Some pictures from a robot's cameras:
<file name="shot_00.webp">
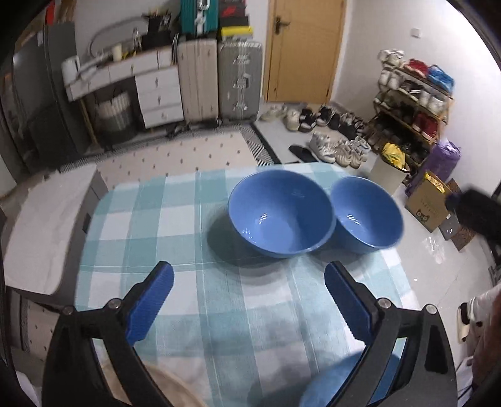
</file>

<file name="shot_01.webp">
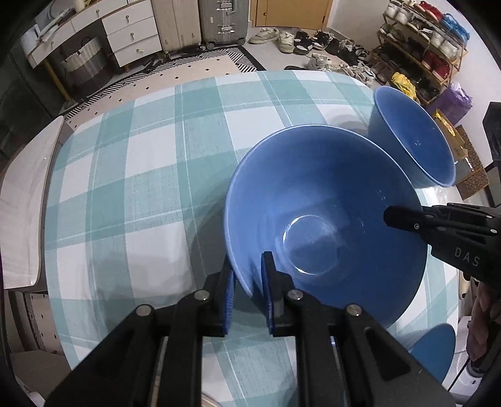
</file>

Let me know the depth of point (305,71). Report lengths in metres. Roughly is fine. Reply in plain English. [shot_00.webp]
Estimated at 1.72 m.
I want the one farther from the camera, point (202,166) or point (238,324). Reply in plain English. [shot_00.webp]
Probably point (202,166).
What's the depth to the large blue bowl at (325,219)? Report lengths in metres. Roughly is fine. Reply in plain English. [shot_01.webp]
The depth is 0.19 m.
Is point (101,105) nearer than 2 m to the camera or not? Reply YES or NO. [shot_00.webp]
YES
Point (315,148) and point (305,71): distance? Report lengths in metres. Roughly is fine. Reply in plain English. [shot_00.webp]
Looks like 1.22 m.
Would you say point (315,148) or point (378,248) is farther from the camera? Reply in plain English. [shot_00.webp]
The farther one is point (315,148).
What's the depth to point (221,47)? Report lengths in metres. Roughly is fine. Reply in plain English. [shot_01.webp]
Roughly 1.07 m.
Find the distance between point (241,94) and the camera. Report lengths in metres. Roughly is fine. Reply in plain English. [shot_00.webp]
I'd estimate 1.36 m.
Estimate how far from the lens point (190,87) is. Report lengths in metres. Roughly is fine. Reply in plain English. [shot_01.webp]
It's about 0.27 m away.
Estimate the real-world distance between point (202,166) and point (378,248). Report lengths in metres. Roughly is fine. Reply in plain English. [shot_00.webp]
I get 1.09 m.
